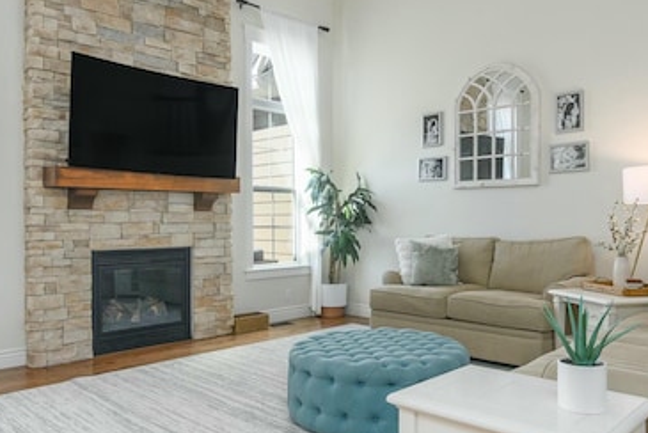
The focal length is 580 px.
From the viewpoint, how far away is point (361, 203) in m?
6.28

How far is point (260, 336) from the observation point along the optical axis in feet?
18.1

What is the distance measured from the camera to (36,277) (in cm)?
448

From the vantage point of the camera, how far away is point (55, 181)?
174 inches

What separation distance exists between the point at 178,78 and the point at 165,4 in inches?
27.5

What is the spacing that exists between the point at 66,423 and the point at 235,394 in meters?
0.96

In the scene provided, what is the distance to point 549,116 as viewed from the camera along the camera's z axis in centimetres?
497

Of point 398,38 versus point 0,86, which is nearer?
point 0,86

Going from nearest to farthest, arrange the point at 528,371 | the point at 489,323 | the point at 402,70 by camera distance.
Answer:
1. the point at 528,371
2. the point at 489,323
3. the point at 402,70

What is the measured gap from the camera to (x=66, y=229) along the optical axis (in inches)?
182

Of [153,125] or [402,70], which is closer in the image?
[153,125]

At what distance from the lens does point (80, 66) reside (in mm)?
4479

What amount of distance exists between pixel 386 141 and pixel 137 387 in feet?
11.8

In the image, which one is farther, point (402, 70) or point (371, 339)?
point (402, 70)

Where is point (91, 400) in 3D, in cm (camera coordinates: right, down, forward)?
(-141, 111, 364)

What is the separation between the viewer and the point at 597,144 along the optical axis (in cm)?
469

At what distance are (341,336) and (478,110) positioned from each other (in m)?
2.90

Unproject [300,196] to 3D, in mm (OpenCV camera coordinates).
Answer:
(-250, -233, 6533)

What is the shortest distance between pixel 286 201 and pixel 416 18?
2399 mm

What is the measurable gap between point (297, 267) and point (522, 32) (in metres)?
3.30

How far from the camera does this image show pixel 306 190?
21.2 ft

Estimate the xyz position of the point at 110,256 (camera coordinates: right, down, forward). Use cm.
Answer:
(-175, 32, 490)

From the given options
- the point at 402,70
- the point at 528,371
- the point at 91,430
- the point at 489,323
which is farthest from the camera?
the point at 402,70
